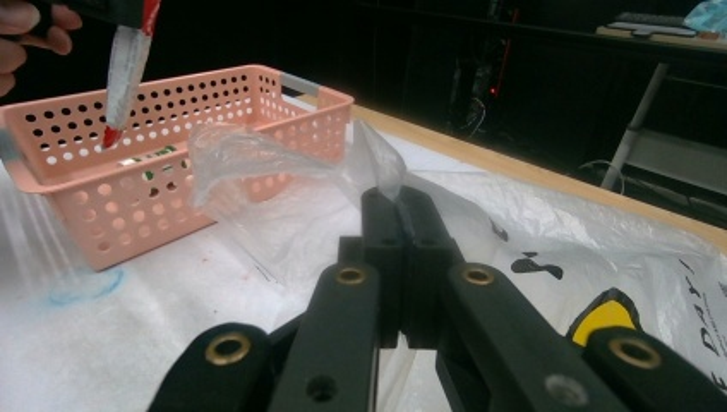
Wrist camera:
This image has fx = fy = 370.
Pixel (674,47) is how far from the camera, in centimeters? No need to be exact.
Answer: 80 centimeters.
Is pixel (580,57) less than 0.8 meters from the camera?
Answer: Nope.
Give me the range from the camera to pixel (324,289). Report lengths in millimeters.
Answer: 67 millimeters.
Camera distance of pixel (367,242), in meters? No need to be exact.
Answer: 0.08 meters.
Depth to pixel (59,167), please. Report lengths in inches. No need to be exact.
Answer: 16 inches.
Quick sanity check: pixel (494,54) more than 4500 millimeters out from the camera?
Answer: Nope.
